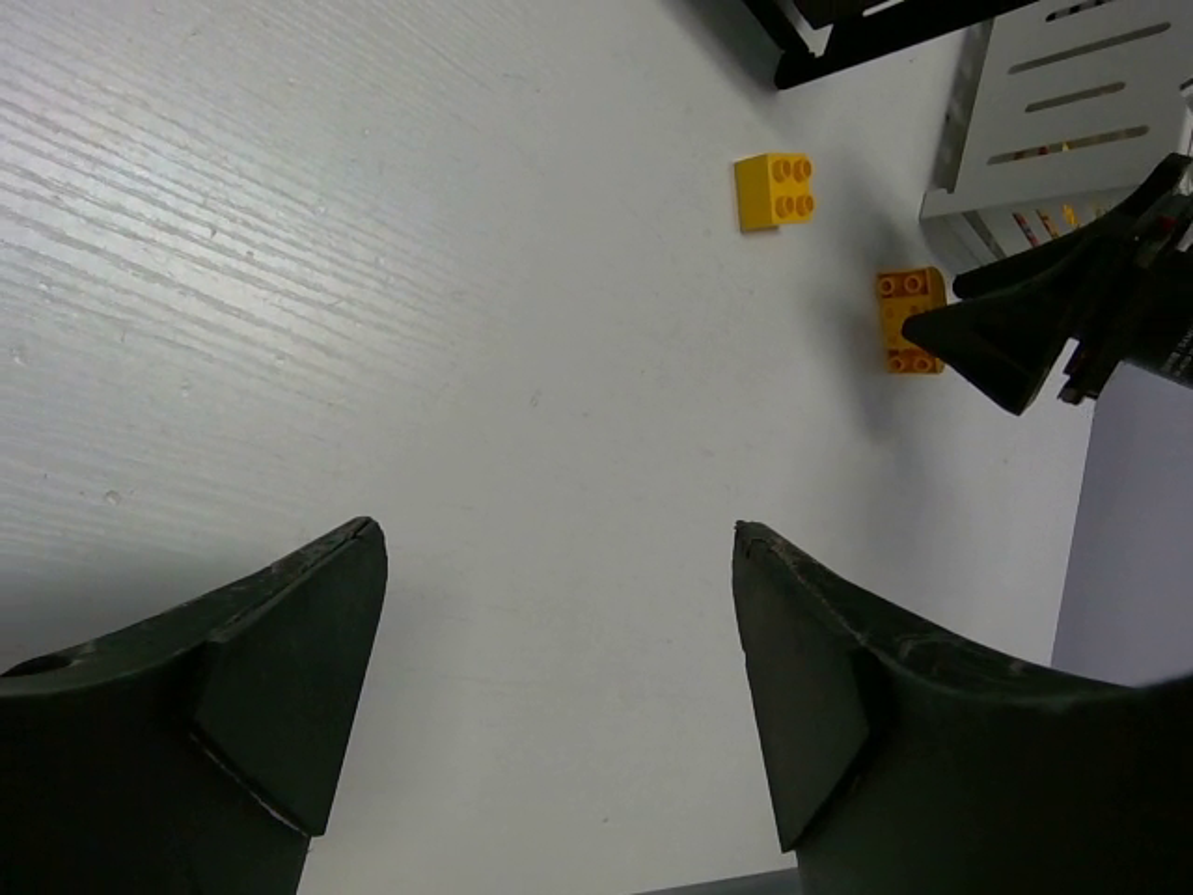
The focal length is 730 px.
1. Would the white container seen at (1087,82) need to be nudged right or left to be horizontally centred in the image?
Left
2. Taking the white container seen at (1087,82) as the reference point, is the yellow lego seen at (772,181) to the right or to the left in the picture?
Left
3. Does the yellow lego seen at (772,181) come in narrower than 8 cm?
Yes
